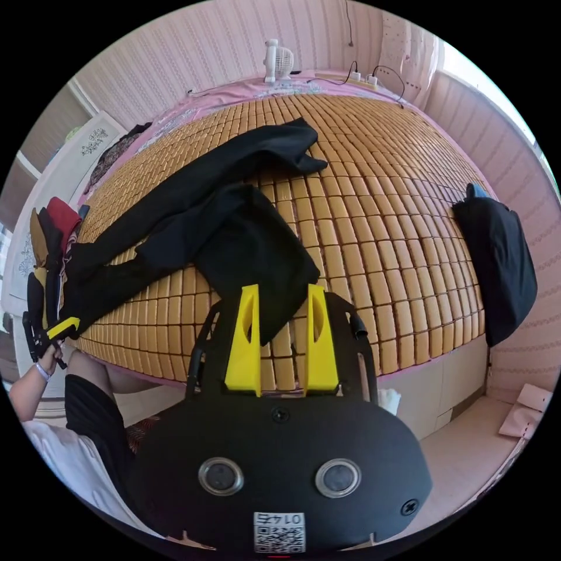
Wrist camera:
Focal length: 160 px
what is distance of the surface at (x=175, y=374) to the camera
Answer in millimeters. 170 millimeters.
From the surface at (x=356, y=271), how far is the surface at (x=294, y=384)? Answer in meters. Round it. 0.14 meters.
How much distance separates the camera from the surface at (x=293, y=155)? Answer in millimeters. 193 millimeters.
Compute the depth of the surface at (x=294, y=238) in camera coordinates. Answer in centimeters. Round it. 18 centimeters.
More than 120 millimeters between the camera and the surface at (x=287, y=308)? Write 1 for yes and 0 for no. 1
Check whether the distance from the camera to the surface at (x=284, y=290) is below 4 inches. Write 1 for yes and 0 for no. 0
